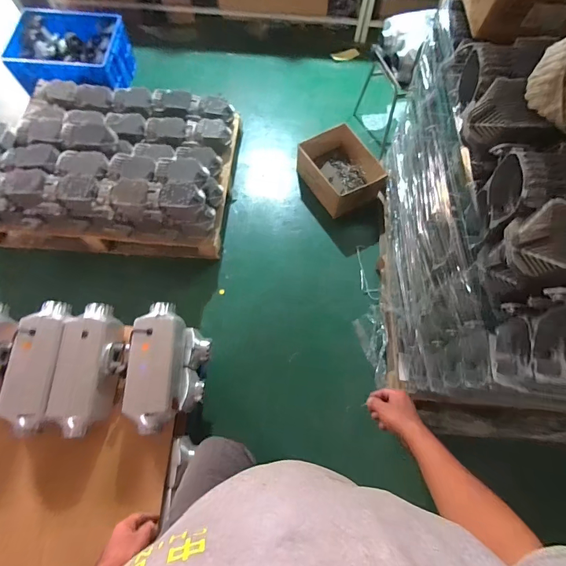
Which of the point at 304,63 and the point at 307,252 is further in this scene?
the point at 304,63

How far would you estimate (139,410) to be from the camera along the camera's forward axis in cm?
101.9

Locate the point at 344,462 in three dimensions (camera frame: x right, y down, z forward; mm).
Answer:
(259, 750, 1458)

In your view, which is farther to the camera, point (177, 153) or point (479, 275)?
point (177, 153)

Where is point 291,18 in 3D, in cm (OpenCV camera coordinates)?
(6.5, -183.2, 228.7)

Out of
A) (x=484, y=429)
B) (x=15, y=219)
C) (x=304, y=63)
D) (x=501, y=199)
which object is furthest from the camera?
(x=304, y=63)

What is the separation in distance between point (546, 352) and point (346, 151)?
1.446 meters

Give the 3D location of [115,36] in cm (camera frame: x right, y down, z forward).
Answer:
(-91.5, -135.3, 184.8)

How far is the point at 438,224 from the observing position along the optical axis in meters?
0.837

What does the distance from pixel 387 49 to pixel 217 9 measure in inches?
55.16

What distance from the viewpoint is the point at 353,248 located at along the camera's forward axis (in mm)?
1721

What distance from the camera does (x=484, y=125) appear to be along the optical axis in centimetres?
65.1

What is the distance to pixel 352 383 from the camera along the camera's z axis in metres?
1.554

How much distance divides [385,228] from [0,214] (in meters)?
1.691

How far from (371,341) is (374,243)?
1.700 ft

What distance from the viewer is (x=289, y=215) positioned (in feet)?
5.808

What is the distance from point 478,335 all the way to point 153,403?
0.882 meters

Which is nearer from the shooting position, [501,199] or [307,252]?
[501,199]

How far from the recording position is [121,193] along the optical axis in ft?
4.479

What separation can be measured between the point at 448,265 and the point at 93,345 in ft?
3.394

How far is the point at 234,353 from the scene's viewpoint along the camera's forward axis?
5.518 feet

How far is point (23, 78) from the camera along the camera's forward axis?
1.765 meters

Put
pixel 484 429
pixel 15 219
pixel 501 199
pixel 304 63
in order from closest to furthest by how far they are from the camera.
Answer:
pixel 501 199 < pixel 484 429 < pixel 15 219 < pixel 304 63
